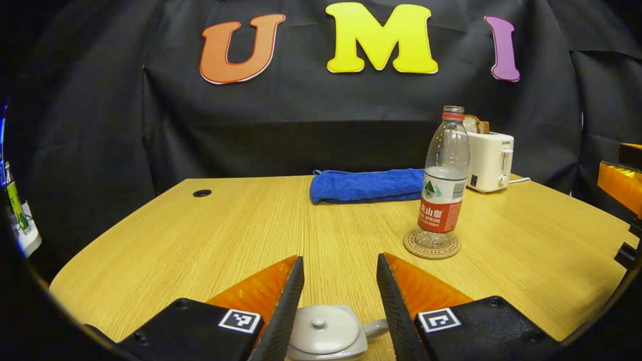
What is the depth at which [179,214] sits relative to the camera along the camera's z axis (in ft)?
1.372

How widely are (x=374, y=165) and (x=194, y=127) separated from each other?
61.6cm

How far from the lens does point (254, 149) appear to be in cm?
67.4

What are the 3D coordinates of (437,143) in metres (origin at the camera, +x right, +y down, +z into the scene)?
(0.145, -0.051, 0.251)

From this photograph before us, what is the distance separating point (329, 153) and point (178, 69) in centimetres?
66.6

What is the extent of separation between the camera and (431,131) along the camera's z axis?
61.2 cm

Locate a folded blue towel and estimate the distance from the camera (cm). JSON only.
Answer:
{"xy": [367, 185], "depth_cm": 50.1}

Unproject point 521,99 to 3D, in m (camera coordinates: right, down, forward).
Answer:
(0.721, -0.325, 0.522)

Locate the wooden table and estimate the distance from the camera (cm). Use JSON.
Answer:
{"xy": [233, 226], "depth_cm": 38.6}

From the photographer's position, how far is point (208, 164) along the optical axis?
71.1cm

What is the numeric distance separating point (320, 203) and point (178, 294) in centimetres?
34.9

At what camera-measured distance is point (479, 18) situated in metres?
0.443

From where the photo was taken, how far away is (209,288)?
0.223 metres

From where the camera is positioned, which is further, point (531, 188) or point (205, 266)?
point (531, 188)

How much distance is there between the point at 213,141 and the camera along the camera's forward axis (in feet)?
2.218

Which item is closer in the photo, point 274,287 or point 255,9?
point 274,287

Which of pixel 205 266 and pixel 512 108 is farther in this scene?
pixel 512 108

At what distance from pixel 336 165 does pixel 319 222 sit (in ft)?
1.027

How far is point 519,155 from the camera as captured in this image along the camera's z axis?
23.34 inches

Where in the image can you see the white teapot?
(326,333)

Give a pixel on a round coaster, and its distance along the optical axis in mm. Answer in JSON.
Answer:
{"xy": [433, 254], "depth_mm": 270}

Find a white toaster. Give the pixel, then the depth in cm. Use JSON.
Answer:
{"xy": [491, 160], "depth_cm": 42.4}

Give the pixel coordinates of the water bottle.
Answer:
[445, 180]
